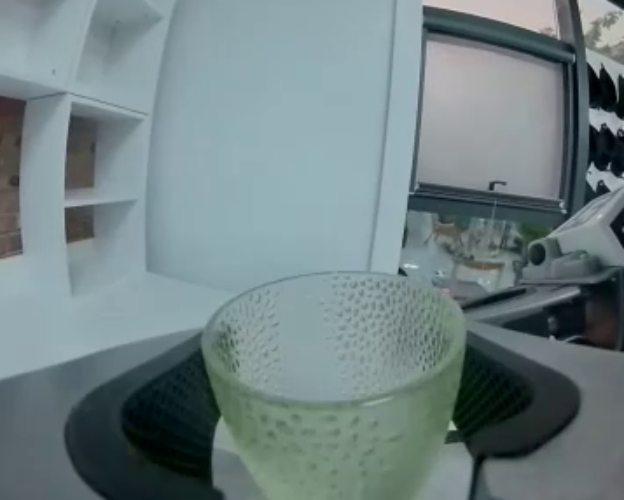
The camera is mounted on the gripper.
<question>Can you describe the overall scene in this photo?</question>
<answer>A translucent green cup is in the foreground, with dark gripper fingers on either side of it. Behind it are white shelves on the left, a large pale panel in the middle, and a window with a lowered blind on the right. More items, including some clear glassware, can be seen below the window.</answer>
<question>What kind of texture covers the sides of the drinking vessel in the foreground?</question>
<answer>It has a bumpy texture that looks like water droplets.</answer>
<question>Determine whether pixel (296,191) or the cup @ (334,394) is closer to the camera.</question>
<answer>cup @ (334,394)</answer>
